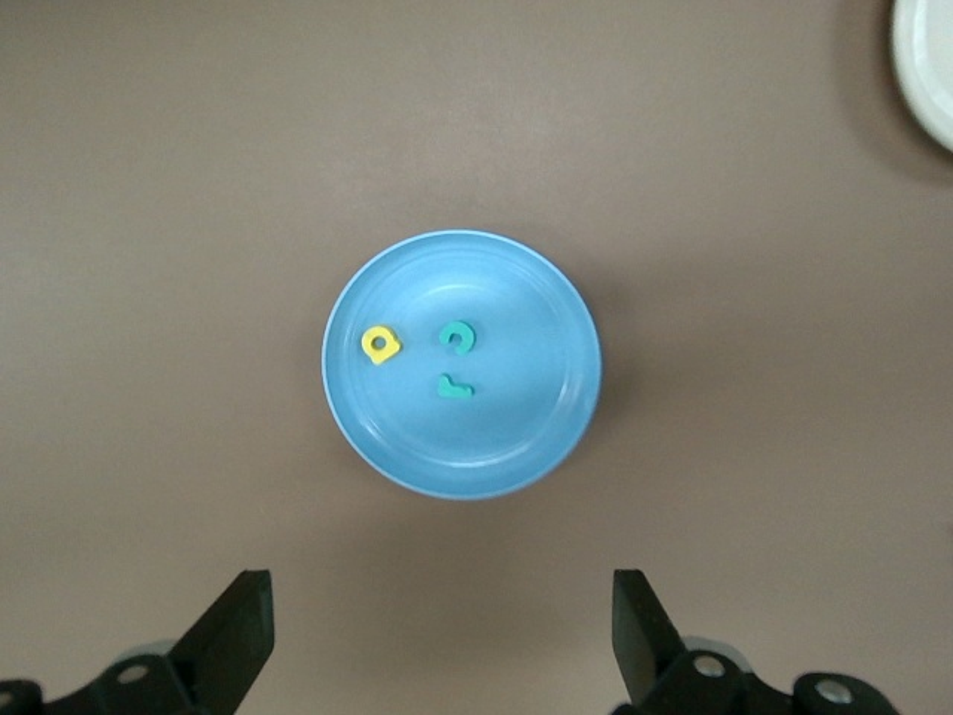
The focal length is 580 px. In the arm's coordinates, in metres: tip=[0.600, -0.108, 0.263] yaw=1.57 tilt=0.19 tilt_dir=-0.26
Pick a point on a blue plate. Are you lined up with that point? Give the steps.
Blue plate: pixel (462, 417)
Going straight down, the gripper lands at: (485, 349)
Offset right in the picture ~ -0.018 m
Offset up in the picture ~ -0.053 m
Picture right, in the arm's axes = (cos(yaw), sin(yaw)) = (cos(1.57), sin(1.57)) = (0.001, 1.000)
Picture up, in the arm's axes = (-sin(yaw), cos(yaw)) = (-1.000, 0.001)
Move = offset right * picture right + offset up * picture up = -0.018 * (0.001, 1.000) + (-0.053) * (-1.000, 0.001) = (0.053, -0.018) m
Target = tip + move = (0.600, -0.108) + (0.053, -0.018) = (0.653, -0.126) m
Distance to move = sqrt(0.053**2 + (-0.018)**2) = 0.056 m
Lined up (within 0.02 m)? 0.056 >= 0.02, so no
